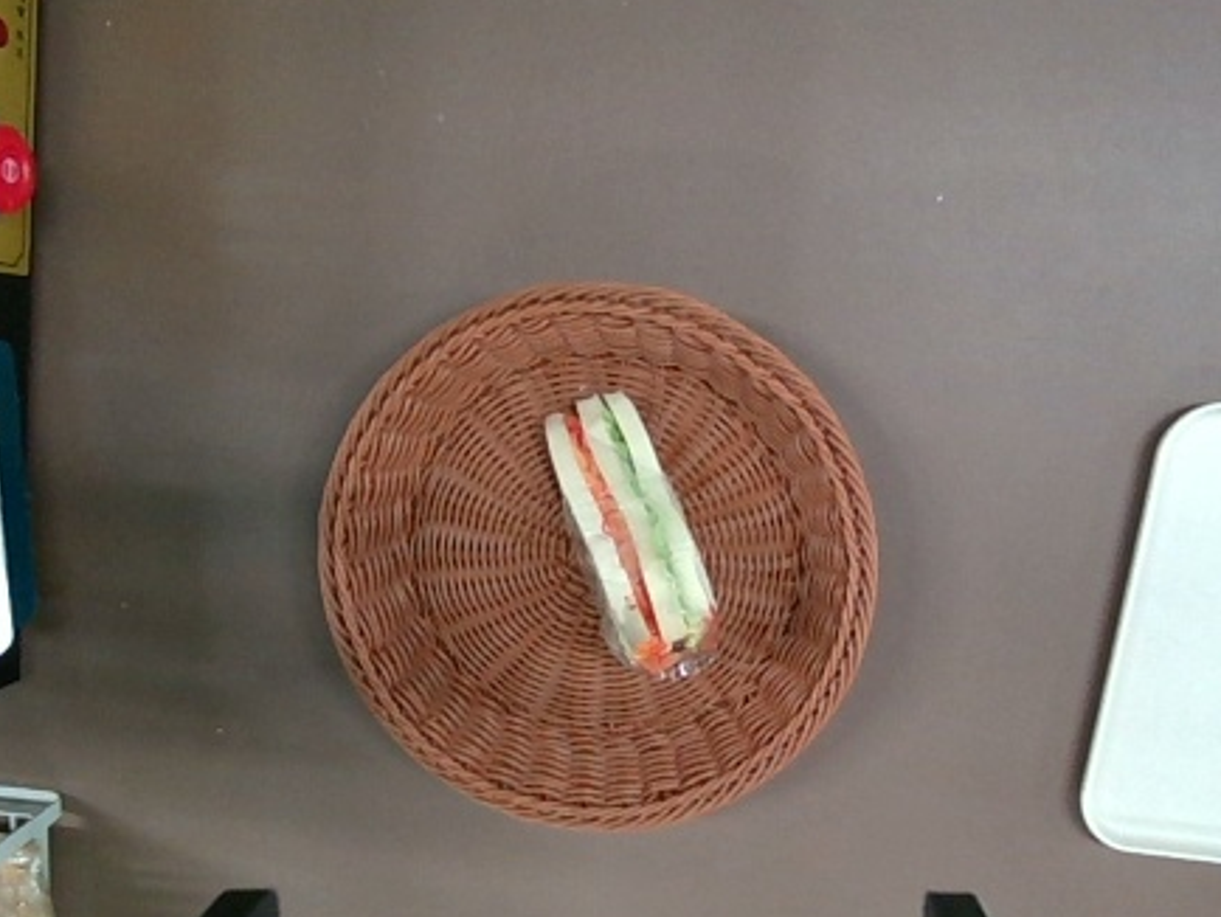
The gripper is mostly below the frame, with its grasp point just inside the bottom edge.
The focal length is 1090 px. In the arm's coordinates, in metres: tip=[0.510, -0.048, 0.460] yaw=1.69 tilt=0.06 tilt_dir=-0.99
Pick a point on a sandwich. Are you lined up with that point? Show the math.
Sandwich: at (617, 496)
Going straight down, the gripper lands at: (705, 501)
Error right in the image ~ -0.041 m
Error up in the image ~ 0.012 m
Image right, in the arm's axes = (cos(yaw), sin(yaw)) = (cos(1.69), sin(1.69)) = (-0.119, 0.993)
Image up, in the arm's axes = (-sin(yaw), cos(yaw)) = (-0.993, -0.119)
Move = error right * image right + error up * image up = -0.041 * (-0.119, 0.993) + 0.012 * (-0.993, -0.119) = (-0.007, -0.042) m
Target = tip + move = (0.510, -0.048) + (-0.007, -0.042) = (0.503, -0.090) m
Length of the move = sqrt((-0.007)**2 + (-0.042)**2) = 0.043 m
Lined up (within 0.02 m)? 0.043 >= 0.02, so no
